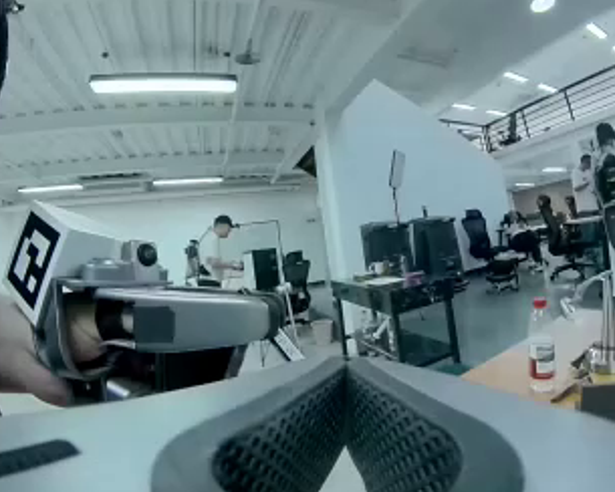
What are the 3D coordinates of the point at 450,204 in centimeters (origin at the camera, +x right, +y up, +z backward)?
(198.7, 56.2, -390.9)

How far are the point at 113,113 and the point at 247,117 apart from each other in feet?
5.141

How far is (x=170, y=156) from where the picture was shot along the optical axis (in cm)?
462.6

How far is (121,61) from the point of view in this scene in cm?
226.0

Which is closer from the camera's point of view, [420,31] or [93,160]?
[420,31]

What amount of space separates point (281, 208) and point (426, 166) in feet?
7.922

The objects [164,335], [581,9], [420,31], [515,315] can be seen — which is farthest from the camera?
[581,9]

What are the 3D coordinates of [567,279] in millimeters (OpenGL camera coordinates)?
(3085, -471, -2876)

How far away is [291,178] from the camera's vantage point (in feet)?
16.717

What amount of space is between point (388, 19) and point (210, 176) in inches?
147.80

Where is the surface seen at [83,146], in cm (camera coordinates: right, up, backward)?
(-325.0, 134.2, -383.3)

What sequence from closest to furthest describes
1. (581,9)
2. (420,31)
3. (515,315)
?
(420,31)
(515,315)
(581,9)

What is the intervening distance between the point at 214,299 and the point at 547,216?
13.385 feet

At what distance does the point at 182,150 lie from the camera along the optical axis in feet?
14.909

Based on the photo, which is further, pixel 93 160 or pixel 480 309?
pixel 93 160

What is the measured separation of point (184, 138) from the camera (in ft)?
13.554

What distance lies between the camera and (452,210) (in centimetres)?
391.3

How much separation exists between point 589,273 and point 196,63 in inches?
187.78

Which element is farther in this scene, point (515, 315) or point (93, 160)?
point (93, 160)

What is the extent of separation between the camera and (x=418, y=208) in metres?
3.758

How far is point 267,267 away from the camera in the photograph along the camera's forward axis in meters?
3.633

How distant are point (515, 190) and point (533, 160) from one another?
810 millimetres

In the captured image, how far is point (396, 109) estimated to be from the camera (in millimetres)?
3732
